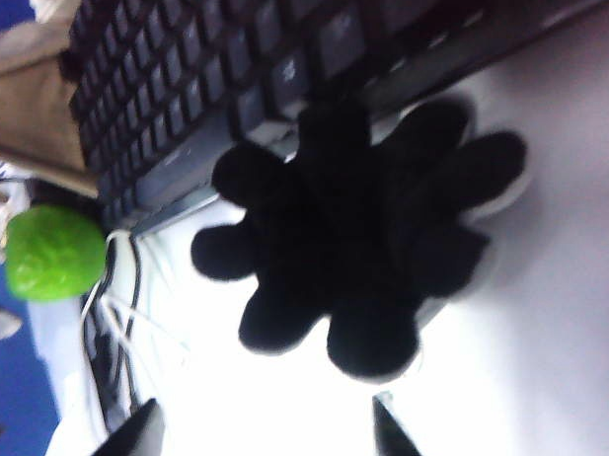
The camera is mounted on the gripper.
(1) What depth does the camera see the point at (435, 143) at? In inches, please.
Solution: about 4.8 inches
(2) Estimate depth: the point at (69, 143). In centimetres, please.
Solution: about 32.8 centimetres
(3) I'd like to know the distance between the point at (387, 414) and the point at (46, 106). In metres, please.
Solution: about 0.318 metres
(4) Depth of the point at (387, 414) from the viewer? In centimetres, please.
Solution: about 9.5 centimetres
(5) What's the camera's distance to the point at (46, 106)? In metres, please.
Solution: about 0.313 metres
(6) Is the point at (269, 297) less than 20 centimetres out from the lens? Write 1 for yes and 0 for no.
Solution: 1
